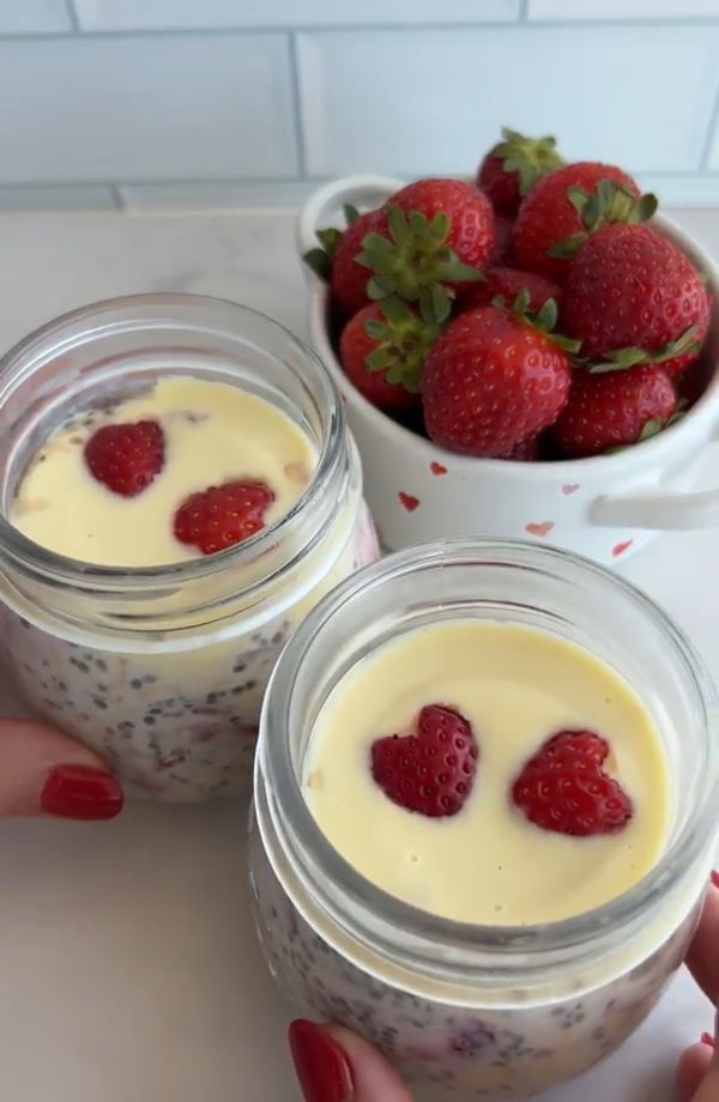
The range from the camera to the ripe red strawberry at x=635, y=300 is 44.8 centimetres.
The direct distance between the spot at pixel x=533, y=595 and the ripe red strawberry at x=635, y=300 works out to 7.8 centimetres.
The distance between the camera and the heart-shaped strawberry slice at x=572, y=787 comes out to 38.4 centimetres.
